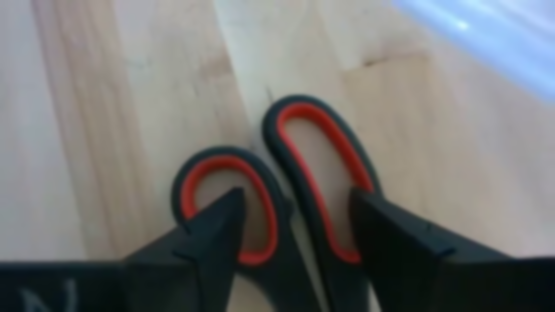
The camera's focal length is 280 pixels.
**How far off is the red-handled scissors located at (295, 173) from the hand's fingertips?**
~1.8 centimeters

